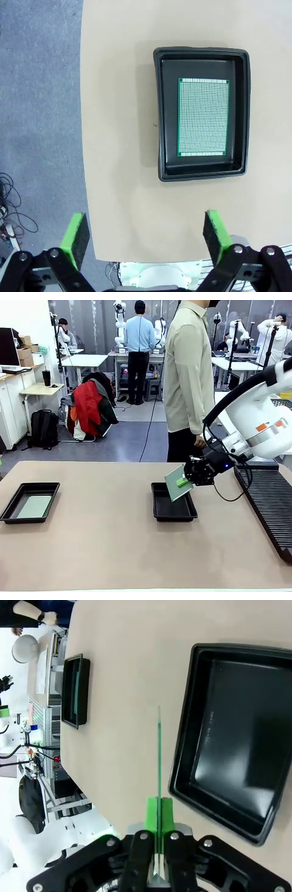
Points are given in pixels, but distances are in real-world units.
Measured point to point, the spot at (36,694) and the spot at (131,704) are 180.7 centimetres apart.
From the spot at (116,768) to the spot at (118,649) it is 24.3 centimetres.
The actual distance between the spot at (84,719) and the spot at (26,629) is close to 300.7 centimetres.
